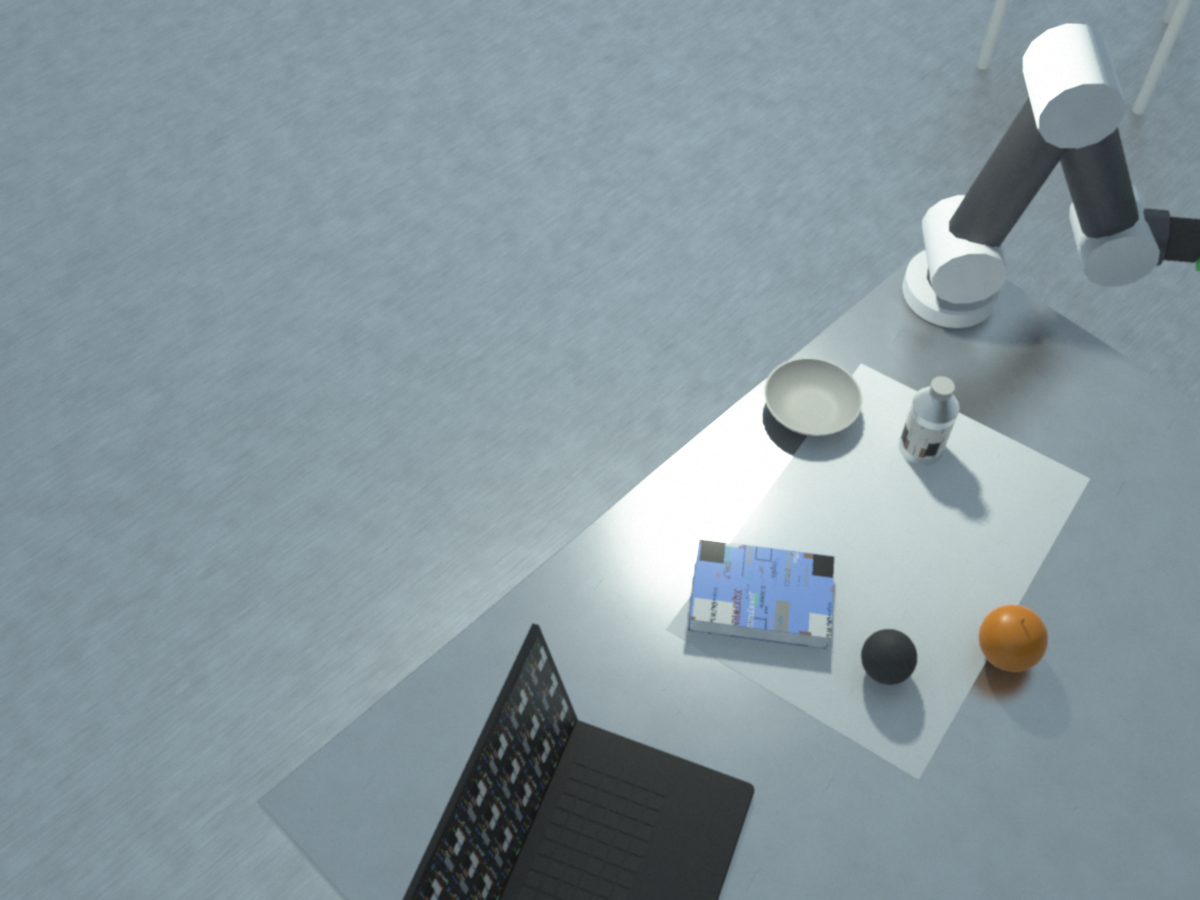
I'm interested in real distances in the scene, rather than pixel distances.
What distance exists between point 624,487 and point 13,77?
6.007 feet

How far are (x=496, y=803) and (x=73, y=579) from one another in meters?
1.33

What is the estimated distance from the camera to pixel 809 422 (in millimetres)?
1923

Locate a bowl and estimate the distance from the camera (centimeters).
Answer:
(813,396), 195.0 centimeters

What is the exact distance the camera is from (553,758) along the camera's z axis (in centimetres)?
159.5

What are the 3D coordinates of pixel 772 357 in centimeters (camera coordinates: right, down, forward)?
(35.1, -18.8, 284.1)

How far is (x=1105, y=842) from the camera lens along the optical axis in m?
1.59

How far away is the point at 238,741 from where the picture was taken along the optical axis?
7.628 feet

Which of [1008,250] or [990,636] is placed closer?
[990,636]

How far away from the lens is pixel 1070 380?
1.99 meters

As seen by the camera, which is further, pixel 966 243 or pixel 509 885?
pixel 966 243

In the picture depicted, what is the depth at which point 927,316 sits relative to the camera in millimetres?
2033

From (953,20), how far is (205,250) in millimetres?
1920

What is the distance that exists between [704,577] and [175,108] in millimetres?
2092

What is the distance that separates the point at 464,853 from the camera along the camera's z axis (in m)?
1.41

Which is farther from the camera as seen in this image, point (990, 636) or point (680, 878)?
point (990, 636)

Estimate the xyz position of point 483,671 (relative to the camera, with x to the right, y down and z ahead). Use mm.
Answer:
(-142, 269, 1694)

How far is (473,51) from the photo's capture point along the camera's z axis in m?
3.38

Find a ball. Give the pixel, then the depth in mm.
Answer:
(889, 656), 1649 mm
